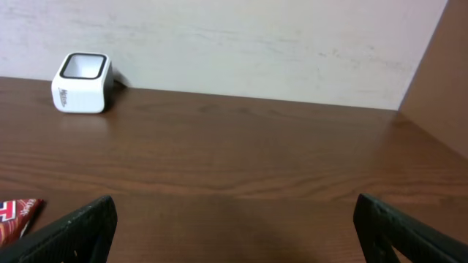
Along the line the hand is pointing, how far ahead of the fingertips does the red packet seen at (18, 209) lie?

About 4.4 in.

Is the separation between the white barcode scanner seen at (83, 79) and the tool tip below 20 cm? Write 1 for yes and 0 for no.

0

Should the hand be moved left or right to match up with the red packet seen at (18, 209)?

Left.

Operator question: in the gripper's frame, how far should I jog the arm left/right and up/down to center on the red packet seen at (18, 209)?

8.6 in to the left; 4.0 in down.

